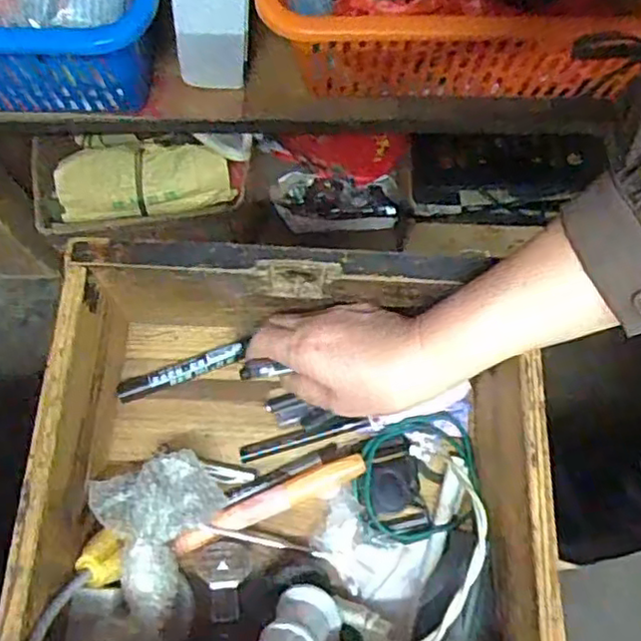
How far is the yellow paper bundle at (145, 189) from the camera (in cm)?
93.4
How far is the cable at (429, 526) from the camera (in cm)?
44.3
